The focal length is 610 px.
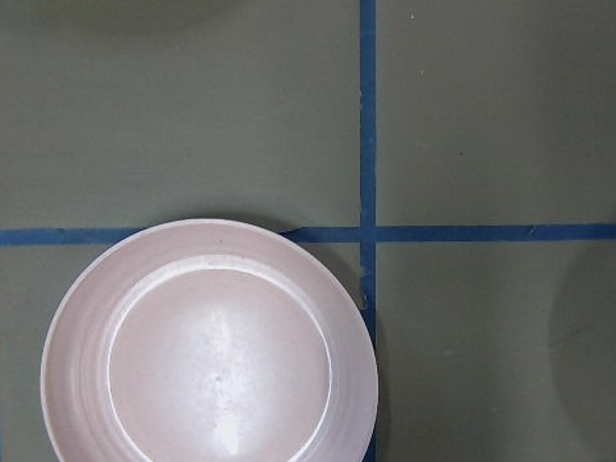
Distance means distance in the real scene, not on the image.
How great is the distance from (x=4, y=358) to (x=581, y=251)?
37.6 cm

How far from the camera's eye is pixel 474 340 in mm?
378

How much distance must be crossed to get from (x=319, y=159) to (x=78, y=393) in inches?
8.27

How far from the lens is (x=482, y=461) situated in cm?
37.9

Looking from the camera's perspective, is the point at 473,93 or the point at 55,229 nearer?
the point at 473,93

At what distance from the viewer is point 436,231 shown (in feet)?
1.24

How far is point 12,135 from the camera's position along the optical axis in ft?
1.31

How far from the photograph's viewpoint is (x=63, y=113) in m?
0.40

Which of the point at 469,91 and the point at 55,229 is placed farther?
the point at 55,229

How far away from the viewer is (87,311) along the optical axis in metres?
0.38

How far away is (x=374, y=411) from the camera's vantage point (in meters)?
0.37

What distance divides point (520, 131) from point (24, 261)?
0.32 m

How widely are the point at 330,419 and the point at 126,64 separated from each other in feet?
0.84

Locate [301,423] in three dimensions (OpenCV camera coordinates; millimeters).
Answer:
(-4, 124, 387)

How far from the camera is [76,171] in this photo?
0.40 m

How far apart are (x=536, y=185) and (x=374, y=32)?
0.451 feet

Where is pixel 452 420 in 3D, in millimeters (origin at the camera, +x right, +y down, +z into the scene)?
(93, 122, 381)

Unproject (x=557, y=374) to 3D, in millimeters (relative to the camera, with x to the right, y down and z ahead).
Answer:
(159, 91, 373)

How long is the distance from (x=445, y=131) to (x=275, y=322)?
160mm

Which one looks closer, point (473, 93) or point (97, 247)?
point (473, 93)

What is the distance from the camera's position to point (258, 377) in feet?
1.28
